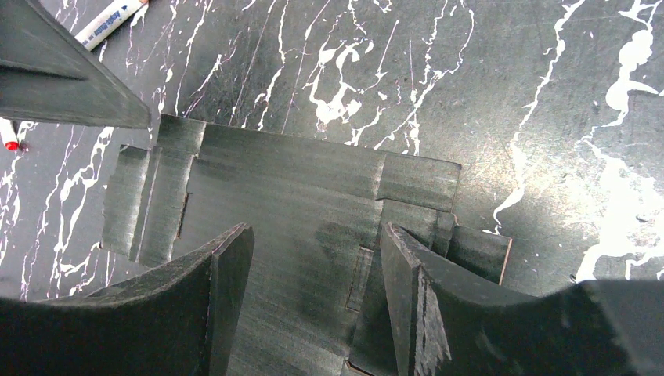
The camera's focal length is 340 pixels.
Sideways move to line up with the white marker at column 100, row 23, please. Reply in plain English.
The lateral move that lines the hand up with the white marker at column 100, row 23 is 7 in left.
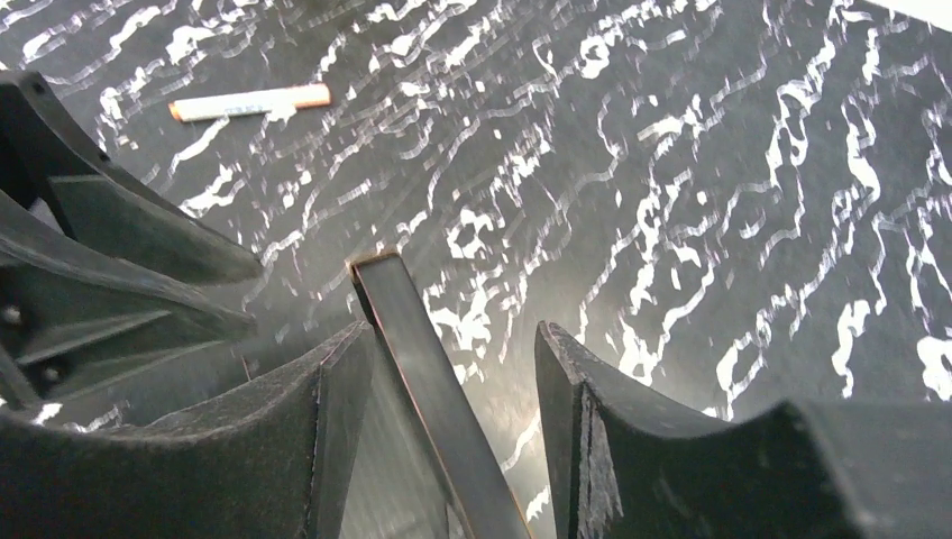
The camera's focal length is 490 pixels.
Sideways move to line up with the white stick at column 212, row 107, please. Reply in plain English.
The lateral move that lines the hand up with the white stick at column 212, row 107 is 8 in left.
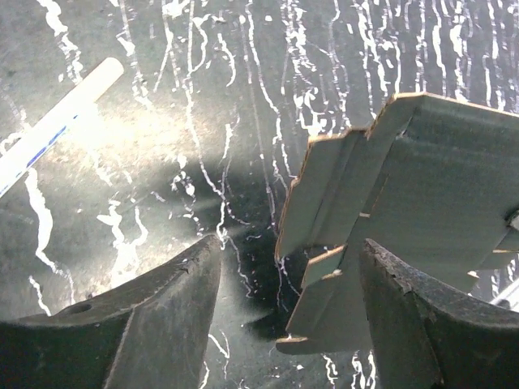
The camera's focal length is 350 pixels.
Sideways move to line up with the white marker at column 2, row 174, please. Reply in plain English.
The lateral move that lines the hand up with the white marker at column 2, row 174 is 6 in left.
